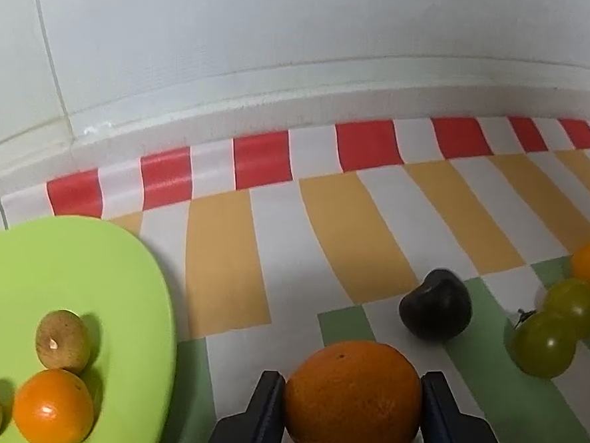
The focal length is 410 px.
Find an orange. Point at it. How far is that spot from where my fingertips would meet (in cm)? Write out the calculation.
Where the fingertips would meet: pixel (350, 384), depth ≈ 13.1 cm
Orange: pixel (354, 401), depth ≈ 9.5 cm
Forward = object depth − fingertip depth = 9.5 − 13.1 = -3.6 cm
Right of the fingertips ≈ 0.1 cm
Down from the fingertips ≈ -0.5 cm
Straight-line distance = √(forward² + right² + down²) = √((-3.6)² + 0.1² + (-0.5)²) = 3.6 cm
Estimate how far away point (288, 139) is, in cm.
26.3
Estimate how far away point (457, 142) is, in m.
0.289
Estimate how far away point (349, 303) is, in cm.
18.8
